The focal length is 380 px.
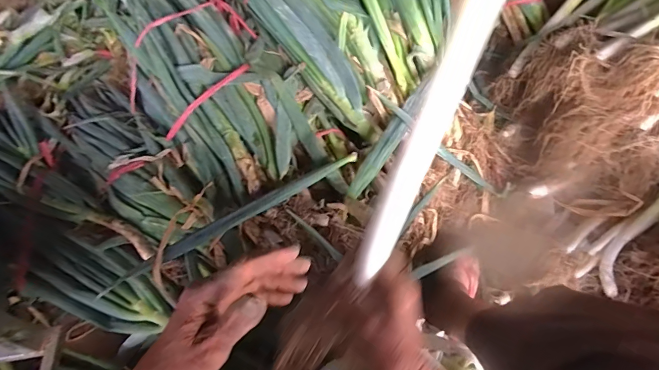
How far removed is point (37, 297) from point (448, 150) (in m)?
1.005

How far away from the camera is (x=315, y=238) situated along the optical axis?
2.251 feet

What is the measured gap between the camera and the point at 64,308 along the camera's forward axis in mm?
848

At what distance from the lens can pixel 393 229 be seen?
0.340m

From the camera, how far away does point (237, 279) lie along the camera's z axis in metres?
0.308

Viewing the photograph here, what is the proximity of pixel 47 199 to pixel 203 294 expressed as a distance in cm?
67.5

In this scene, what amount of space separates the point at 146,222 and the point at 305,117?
0.413 m

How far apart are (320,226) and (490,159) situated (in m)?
0.499

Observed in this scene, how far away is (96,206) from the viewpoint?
0.851 m

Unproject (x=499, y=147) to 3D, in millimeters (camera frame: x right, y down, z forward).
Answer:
(421, -92, 932)

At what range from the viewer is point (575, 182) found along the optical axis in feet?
2.920

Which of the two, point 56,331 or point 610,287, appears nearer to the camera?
point 56,331

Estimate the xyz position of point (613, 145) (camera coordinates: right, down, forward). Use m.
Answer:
(0.648, -0.090, 0.860)

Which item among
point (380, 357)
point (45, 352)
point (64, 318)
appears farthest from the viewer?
point (64, 318)

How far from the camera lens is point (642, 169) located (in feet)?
2.718

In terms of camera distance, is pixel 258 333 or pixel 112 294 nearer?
pixel 258 333

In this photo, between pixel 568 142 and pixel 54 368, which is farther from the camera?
pixel 568 142

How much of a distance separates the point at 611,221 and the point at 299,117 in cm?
72.5

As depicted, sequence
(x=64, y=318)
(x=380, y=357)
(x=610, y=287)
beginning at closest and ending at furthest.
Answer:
(x=380, y=357) < (x=610, y=287) < (x=64, y=318)

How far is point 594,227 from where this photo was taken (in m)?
0.838

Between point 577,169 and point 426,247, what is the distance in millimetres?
412

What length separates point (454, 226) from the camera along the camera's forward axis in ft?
2.887

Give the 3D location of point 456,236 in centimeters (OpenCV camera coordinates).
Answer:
(29.4, 12.0, 87.4)
